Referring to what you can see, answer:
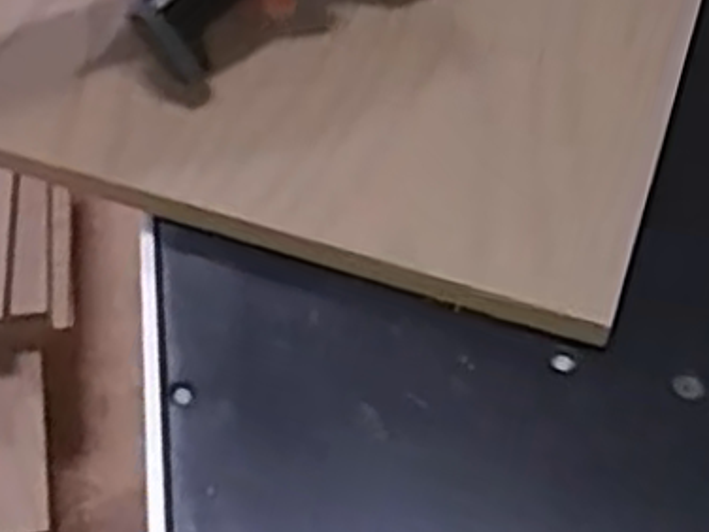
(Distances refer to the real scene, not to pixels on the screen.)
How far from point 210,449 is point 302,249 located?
109 mm

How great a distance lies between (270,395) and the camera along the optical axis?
0.55 meters

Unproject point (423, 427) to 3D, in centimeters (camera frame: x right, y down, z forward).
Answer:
(2.8, 6.9, 53.9)

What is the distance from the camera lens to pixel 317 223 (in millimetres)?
583

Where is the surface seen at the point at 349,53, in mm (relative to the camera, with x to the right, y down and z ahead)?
(-4, -109, 641)

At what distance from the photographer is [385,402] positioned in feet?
1.79

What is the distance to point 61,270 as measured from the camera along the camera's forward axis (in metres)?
1.38

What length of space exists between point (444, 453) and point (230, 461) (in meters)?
0.09

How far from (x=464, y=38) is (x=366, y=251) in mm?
149

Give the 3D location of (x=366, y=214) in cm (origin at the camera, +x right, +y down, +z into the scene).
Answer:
(0.5, -2.5, 59.6)

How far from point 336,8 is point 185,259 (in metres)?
0.17

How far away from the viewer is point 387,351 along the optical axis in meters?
0.56

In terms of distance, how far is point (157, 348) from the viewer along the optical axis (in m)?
0.56

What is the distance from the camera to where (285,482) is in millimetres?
521

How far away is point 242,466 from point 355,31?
24.9 centimetres

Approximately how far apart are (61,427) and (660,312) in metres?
1.13

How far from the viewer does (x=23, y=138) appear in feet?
1.99

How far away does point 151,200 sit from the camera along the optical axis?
595 mm
